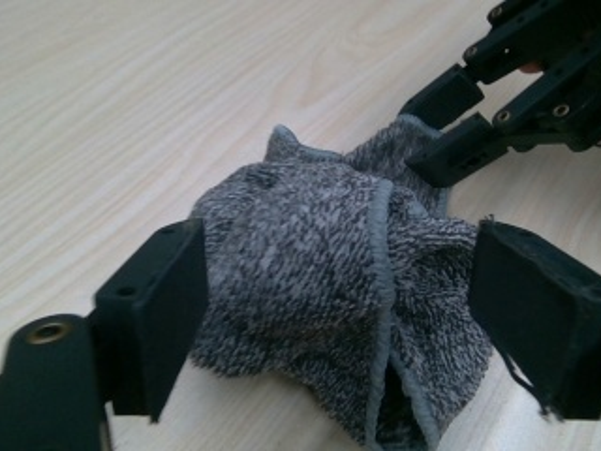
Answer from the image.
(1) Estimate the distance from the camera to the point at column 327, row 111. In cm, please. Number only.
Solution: 25.0
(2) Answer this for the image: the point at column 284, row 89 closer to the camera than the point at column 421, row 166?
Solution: nope
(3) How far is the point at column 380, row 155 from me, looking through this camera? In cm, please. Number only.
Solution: 20.1
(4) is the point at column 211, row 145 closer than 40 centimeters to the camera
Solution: yep
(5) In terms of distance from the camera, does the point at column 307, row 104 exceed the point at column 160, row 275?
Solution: yep
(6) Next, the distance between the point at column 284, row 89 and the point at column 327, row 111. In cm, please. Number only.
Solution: 3.5
